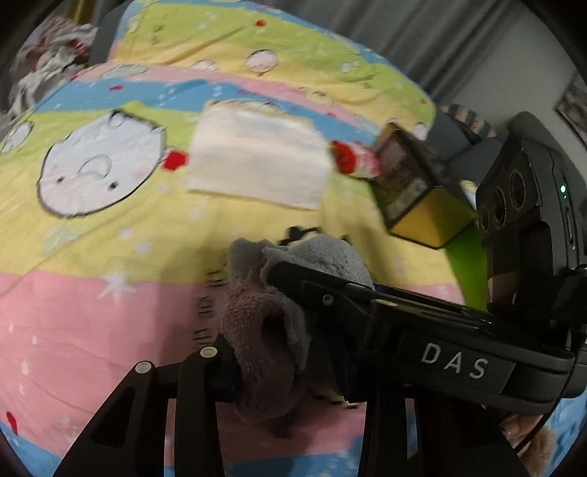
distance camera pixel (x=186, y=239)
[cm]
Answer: Estimated at 15.1cm.
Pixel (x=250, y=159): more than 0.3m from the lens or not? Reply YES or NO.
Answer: NO.
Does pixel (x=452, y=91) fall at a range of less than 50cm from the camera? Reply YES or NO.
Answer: NO.
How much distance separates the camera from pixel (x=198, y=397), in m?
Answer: Roughly 0.052m from the viewpoint.
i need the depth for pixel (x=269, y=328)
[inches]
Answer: Looks like 3.4in.
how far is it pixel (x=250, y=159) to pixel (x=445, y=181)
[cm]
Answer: That's roughly 21.6cm.
